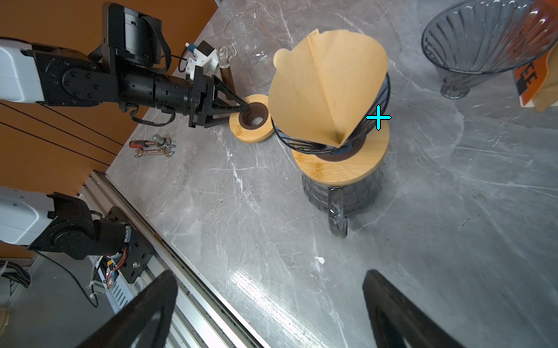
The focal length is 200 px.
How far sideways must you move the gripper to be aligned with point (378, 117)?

74 millimeters to the right.

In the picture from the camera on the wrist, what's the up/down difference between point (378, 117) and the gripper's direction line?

56 millimeters up.

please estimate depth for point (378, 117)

Approx. 133 millimeters.

